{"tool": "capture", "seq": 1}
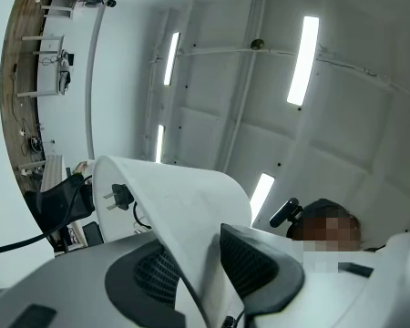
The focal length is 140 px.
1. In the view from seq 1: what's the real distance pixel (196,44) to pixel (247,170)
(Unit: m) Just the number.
3.26
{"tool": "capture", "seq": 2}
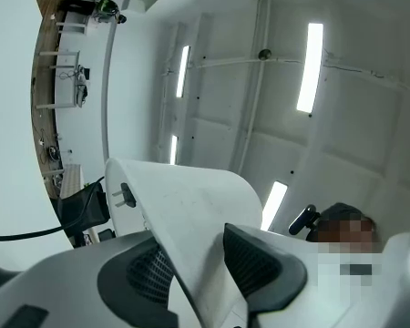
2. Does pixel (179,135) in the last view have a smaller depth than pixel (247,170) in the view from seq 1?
no
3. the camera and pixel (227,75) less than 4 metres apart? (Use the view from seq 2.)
yes
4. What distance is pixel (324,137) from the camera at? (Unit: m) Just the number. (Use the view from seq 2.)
1.82
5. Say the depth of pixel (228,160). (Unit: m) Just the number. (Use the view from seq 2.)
2.92
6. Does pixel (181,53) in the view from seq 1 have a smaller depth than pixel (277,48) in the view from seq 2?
no
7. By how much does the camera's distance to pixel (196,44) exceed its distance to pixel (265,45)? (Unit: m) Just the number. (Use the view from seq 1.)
0.78
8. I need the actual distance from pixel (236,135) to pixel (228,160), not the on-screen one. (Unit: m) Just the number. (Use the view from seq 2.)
0.55
